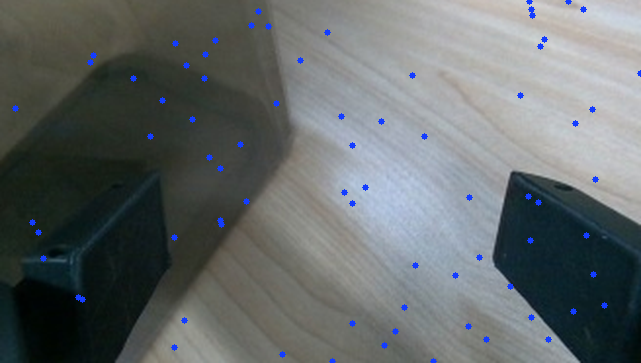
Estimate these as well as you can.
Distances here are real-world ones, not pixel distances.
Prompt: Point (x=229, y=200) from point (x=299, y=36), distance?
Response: 8.8 centimetres.

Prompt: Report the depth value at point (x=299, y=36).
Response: 19.7 centimetres.

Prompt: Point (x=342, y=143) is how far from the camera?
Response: 16.4 centimetres.

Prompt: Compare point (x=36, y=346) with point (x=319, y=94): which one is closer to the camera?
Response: Point (x=36, y=346).

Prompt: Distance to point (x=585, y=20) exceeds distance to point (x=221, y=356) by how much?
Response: 4.1 centimetres.

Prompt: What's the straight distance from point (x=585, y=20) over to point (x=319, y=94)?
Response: 10.8 centimetres.

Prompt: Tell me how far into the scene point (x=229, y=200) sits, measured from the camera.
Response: 16.0 centimetres.

